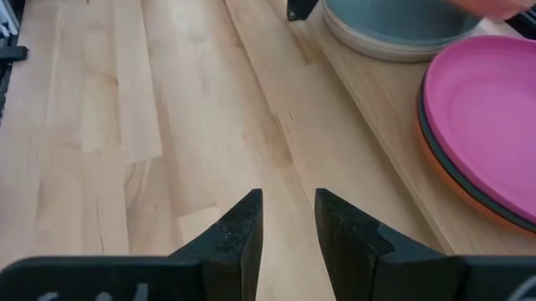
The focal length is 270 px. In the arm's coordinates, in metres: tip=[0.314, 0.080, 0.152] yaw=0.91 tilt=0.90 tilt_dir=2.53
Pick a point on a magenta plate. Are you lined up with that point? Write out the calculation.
Magenta plate: pixel (481, 74)
Where the gripper would land, going straight down: (289, 264)
Error right in the image ≈ 0.194 m
Error up in the image ≈ 0.162 m
Image right, in the arm's axes = (cos(yaw), sin(yaw)) = (cos(0.91), sin(0.91)) = (0.614, 0.790)
Image up, in the arm's axes = (-sin(yaw), cos(yaw)) = (-0.790, 0.614)
Move = error right * image right + error up * image up = 0.194 * (0.614, 0.790) + 0.162 * (-0.790, 0.614) = (-0.009, 0.253) m
Target = tip + move = (0.314, 0.080) + (-0.009, 0.253) = (0.305, 0.333) m
Length of the move = sqrt((-0.009)^2 + 0.253^2) = 0.253 m
Lined up (within 0.02 m)? 0.253 >= 0.02, so no
